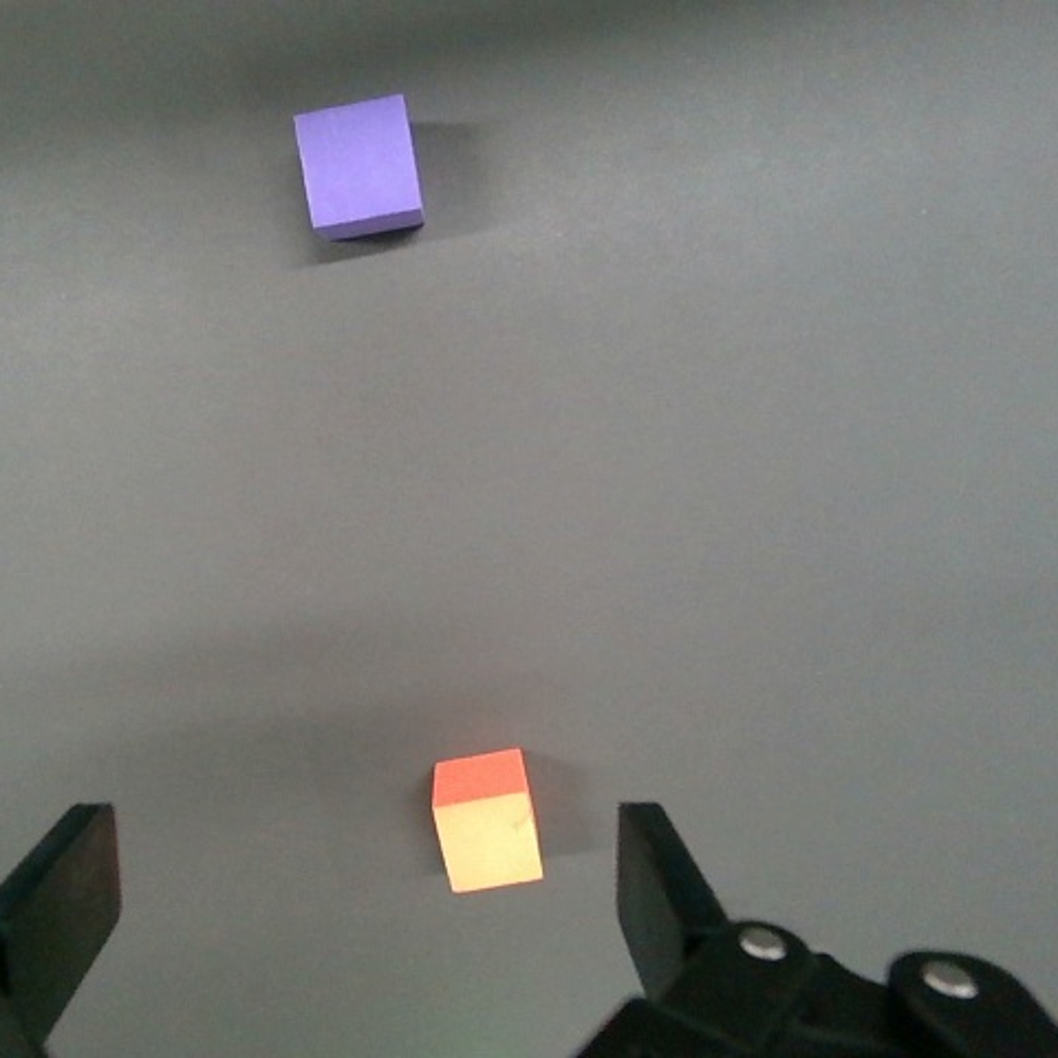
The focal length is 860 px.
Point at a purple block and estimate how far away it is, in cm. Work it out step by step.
Pixel: (353, 148)
Edge pixels: (305, 178), (414, 159)
Apparent size = √((414 − 305)² + (178 − 159)²) = 111 px
Actual size ≈ 6.0 cm
Distance = focal length × actual size ÷ apparent size = 860 × 6.0 ÷ 111 = 46.5 cm
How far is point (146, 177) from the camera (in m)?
0.526
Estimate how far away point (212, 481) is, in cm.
56.2
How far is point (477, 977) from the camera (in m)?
0.626
